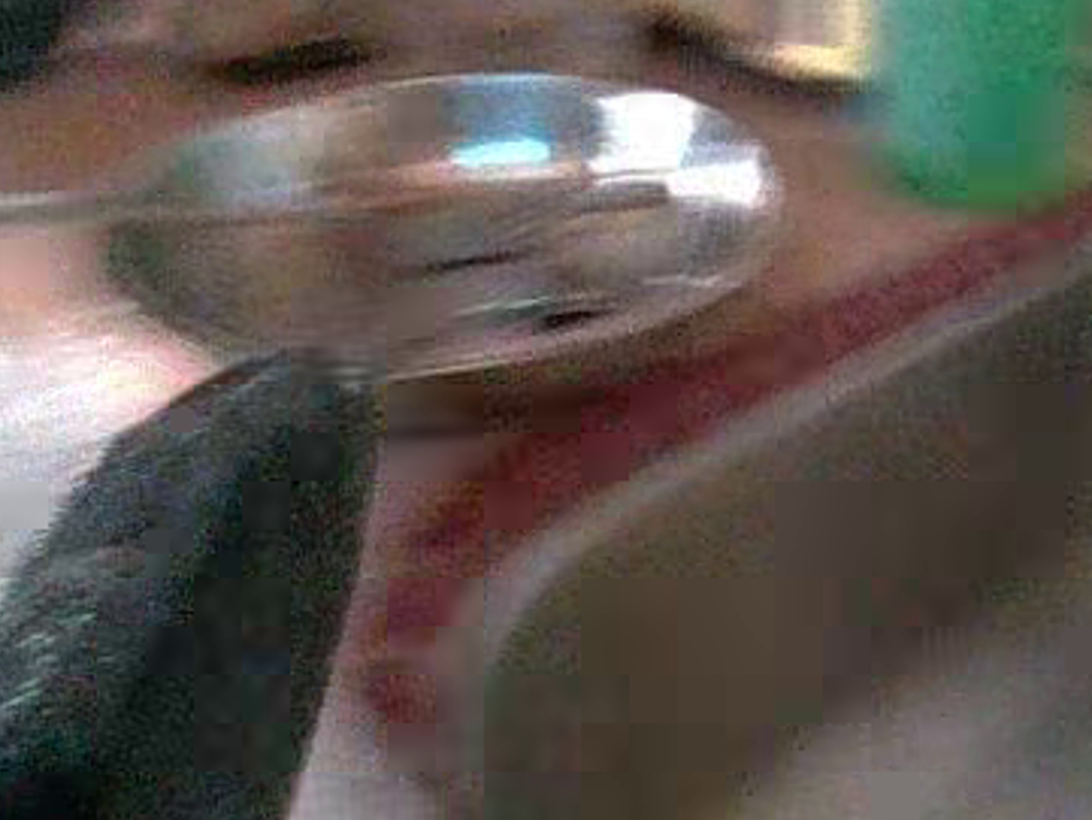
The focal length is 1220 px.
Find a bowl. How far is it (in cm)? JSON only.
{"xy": [449, 216], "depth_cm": 33.6}
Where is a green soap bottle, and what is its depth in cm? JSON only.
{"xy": [996, 7], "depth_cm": 30.9}
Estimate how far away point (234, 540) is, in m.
0.073
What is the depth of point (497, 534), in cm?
24.3
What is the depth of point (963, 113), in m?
0.326
